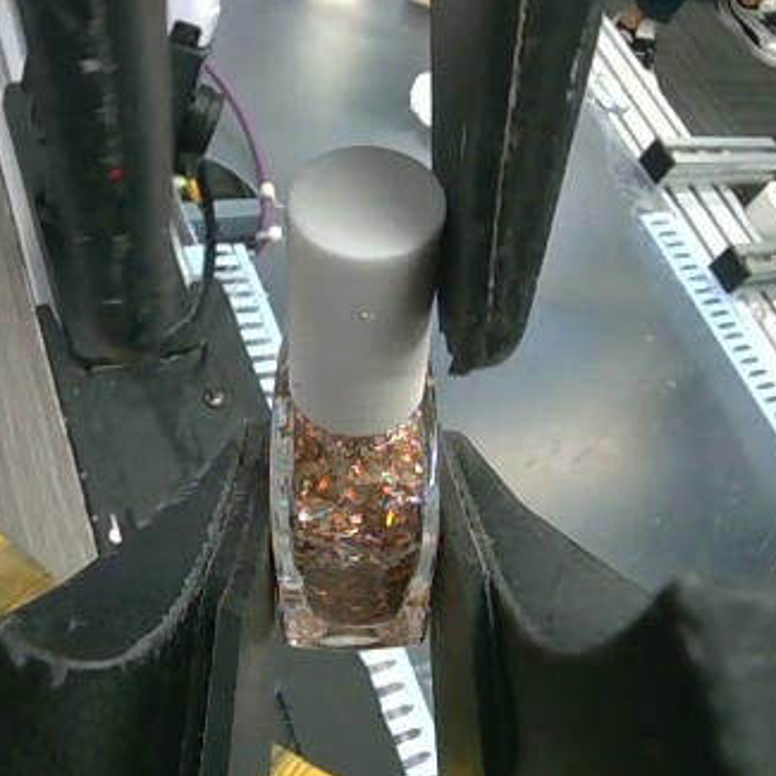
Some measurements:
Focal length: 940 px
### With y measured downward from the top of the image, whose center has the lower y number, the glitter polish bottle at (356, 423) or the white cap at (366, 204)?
the white cap

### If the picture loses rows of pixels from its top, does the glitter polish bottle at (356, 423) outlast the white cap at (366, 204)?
yes

